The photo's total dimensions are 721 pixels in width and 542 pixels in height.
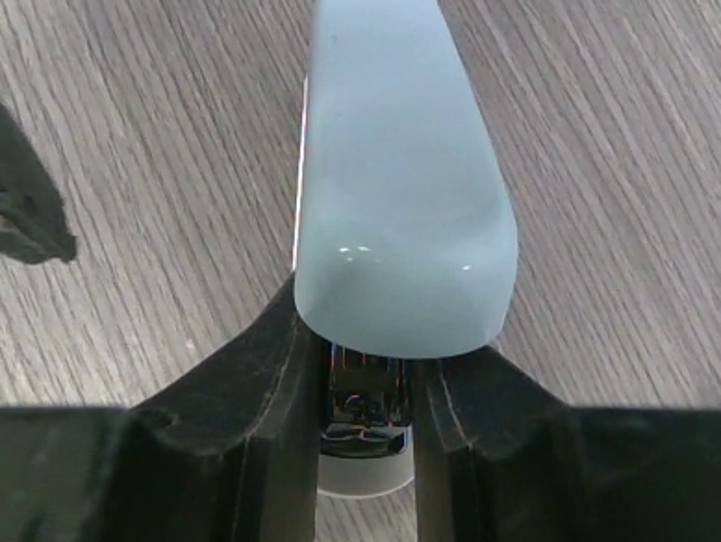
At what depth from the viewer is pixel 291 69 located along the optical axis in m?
0.186

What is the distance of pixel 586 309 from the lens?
0.621 ft

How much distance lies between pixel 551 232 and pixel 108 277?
112 mm

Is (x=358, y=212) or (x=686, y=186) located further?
(x=686, y=186)

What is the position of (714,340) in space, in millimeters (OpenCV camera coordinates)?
(94, 18, 193)

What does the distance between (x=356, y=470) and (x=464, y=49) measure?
11.6 cm

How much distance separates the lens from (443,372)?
3.71 inches

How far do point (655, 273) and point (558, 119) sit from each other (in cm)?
4.9

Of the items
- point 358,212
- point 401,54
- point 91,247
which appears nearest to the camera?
point 358,212

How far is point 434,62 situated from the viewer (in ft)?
0.363

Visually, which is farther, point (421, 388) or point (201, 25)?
point (201, 25)

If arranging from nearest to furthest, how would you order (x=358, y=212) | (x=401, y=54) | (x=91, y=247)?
(x=358, y=212)
(x=401, y=54)
(x=91, y=247)

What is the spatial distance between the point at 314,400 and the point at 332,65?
0.049 meters

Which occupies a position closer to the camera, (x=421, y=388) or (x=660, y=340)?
(x=421, y=388)

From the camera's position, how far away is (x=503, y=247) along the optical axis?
8.5 centimetres

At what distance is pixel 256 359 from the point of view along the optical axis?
0.099m

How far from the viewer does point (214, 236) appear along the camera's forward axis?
18.1 centimetres

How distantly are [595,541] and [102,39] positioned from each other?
0.598 feet

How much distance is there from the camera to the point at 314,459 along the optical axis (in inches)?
4.09

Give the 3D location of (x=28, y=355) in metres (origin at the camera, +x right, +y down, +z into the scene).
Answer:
(-0.078, 0.020, 0.174)

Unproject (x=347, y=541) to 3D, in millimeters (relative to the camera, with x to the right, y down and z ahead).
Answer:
(-3, 64, 179)

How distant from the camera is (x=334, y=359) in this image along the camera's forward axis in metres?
0.114
